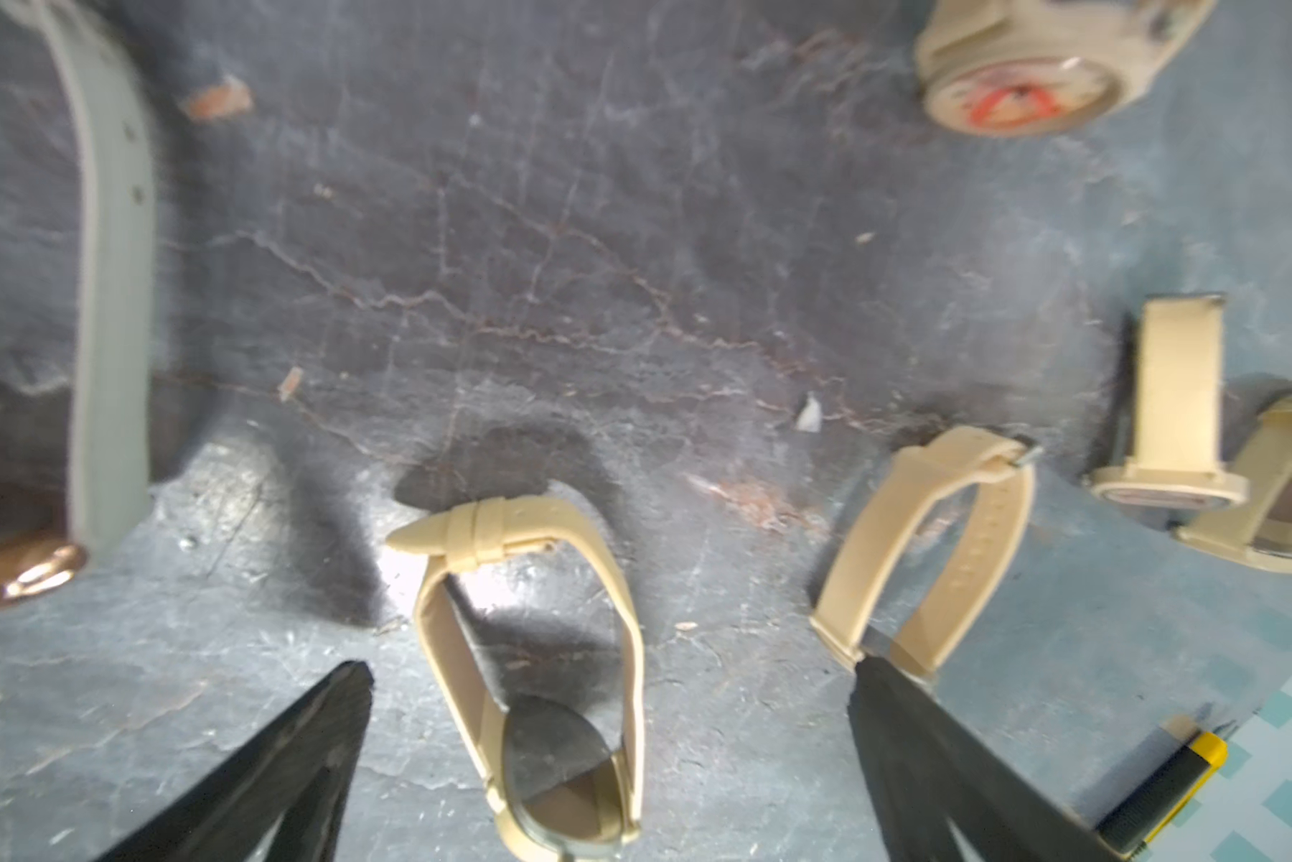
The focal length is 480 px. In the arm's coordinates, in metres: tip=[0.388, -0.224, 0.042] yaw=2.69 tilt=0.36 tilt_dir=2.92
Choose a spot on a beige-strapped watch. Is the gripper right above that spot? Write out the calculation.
Beige-strapped watch: pixel (451, 642)
Going straight down, the gripper lands at: (570, 592)
Error right in the image ≈ -0.029 m
Error up in the image ≈ 0.004 m
Image right, in the arm's axes = (cos(yaw), sin(yaw)) = (cos(2.69), sin(2.69)) = (-0.900, 0.436)
Image up, in the arm's axes = (-sin(yaw), cos(yaw)) = (-0.436, -0.900)
Move = error right × image right + error up × image up = -0.029 × (-0.900, 0.436) + 0.004 × (-0.436, -0.900) = (0.024, -0.016) m
New position = tip + move = (0.388, -0.224) + (0.024, -0.016) = (0.412, -0.240) m
Length of the move = √(0.024² + (-0.016)²) = 0.029 m
Lined up (within 0.02 m)? 0.029 ≥ 0.02, so no
